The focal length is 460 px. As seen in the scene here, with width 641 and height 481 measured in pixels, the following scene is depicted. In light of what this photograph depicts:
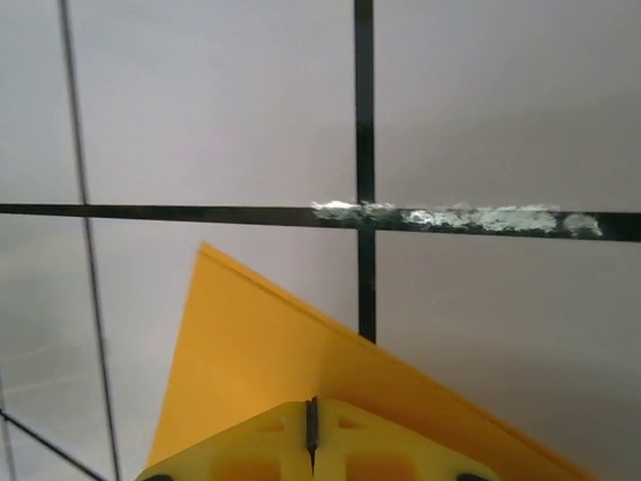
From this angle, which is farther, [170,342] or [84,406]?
[84,406]

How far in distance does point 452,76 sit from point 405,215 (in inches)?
0.92

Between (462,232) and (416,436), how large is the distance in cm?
3.4

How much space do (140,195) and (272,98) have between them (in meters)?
0.05

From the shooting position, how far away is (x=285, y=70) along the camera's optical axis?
0.299 feet

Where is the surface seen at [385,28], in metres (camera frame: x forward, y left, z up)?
(0.079, -0.011, 0.036)

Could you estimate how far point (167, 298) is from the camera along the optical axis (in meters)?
0.12

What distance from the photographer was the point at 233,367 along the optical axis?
110 millimetres

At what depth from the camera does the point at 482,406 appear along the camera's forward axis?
0.08m

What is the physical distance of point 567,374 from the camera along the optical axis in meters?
0.07

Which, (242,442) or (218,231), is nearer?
(242,442)

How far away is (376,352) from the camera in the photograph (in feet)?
0.28

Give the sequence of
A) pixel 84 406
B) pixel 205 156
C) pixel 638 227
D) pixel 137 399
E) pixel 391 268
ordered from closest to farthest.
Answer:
pixel 638 227 → pixel 391 268 → pixel 205 156 → pixel 137 399 → pixel 84 406

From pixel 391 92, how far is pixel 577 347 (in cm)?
5.0

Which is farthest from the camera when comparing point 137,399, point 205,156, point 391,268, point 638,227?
point 137,399

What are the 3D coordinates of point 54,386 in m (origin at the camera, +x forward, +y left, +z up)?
(0.172, 0.105, -0.058)

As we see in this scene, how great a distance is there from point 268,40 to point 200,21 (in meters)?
0.02

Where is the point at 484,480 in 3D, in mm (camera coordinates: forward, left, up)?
(61, -22, -32)

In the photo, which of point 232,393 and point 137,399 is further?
point 137,399

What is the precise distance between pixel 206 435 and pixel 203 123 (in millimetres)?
81

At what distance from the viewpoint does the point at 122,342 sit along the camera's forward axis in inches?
5.47

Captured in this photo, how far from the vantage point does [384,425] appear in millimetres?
77

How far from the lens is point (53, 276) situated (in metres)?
0.16
